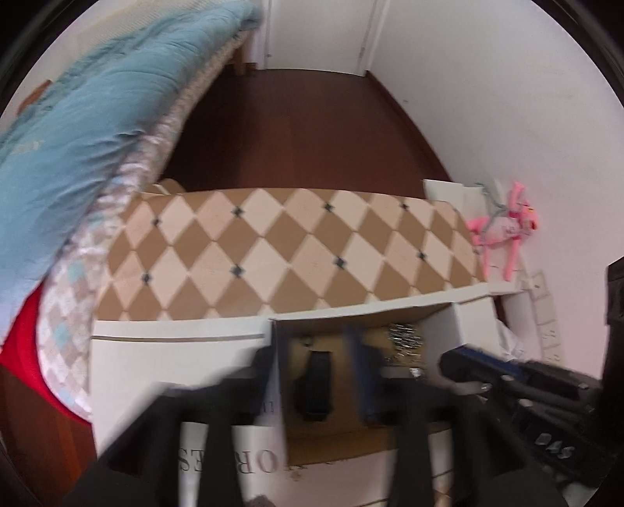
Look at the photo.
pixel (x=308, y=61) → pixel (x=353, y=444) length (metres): 2.284
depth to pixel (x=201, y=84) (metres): 0.557
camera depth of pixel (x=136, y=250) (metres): 0.256
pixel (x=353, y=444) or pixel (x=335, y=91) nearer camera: pixel (x=353, y=444)
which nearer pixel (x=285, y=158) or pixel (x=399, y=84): pixel (x=285, y=158)
